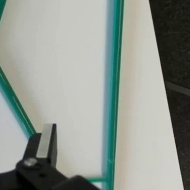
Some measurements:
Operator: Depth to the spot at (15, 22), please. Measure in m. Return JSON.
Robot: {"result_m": 0.241}
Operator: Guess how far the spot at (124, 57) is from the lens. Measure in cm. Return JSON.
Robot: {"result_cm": 26.5}
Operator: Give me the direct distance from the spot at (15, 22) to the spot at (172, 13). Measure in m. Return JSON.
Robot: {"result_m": 0.895}
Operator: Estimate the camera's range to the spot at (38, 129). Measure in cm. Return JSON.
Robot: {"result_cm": 27.8}
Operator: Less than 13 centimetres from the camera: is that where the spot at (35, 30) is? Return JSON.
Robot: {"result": false}
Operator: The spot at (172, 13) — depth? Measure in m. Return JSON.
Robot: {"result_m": 1.032}
